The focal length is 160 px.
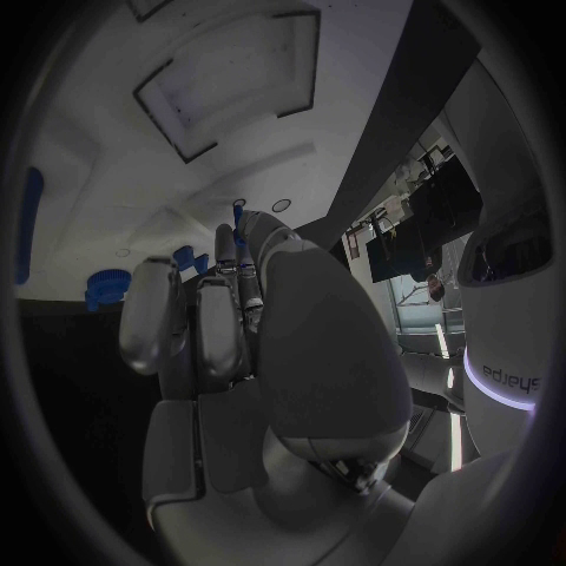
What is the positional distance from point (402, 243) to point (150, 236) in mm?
1497

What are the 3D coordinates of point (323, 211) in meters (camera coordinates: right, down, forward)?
(0.073, -0.093, 0.245)

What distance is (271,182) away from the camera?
0.407 feet

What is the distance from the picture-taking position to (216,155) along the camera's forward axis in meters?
0.084

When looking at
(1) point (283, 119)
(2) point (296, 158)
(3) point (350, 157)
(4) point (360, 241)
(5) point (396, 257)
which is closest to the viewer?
(1) point (283, 119)

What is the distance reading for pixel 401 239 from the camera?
107.1cm

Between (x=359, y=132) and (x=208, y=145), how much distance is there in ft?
0.408

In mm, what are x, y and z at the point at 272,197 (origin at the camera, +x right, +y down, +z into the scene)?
(-6, -66, 146)

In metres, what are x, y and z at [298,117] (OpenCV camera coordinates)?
(0.012, -0.085, 0.080)

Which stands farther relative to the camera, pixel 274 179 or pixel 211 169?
pixel 274 179

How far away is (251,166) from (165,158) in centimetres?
6.0

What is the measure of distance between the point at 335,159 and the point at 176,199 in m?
0.145

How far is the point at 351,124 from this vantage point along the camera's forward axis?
95mm

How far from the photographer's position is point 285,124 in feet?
0.270

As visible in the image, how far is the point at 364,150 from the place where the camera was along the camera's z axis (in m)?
0.129

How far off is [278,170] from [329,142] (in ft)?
0.158

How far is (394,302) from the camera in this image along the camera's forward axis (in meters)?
3.165

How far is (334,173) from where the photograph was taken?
6.07 inches

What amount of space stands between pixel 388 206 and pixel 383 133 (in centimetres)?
129.5

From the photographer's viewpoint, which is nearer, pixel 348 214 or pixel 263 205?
pixel 263 205

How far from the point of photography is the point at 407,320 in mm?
2987

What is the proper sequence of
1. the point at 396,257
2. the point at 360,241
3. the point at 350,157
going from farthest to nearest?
the point at 360,241, the point at 396,257, the point at 350,157

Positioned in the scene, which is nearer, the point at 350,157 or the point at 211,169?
the point at 211,169
